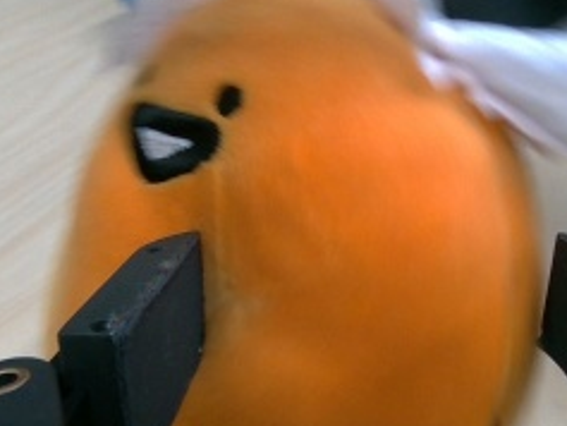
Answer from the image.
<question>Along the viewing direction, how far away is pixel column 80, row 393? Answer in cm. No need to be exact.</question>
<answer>Approximately 6 cm</answer>
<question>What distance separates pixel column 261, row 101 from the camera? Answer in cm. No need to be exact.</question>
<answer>Approximately 9 cm</answer>
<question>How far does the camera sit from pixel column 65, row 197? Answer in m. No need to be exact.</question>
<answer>Approximately 0.24 m</answer>
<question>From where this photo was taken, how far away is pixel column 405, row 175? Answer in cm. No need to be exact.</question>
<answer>Approximately 10 cm</answer>
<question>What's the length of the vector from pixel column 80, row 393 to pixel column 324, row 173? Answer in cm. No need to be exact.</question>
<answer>Approximately 6 cm</answer>
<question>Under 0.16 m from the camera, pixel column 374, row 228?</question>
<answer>Yes</answer>
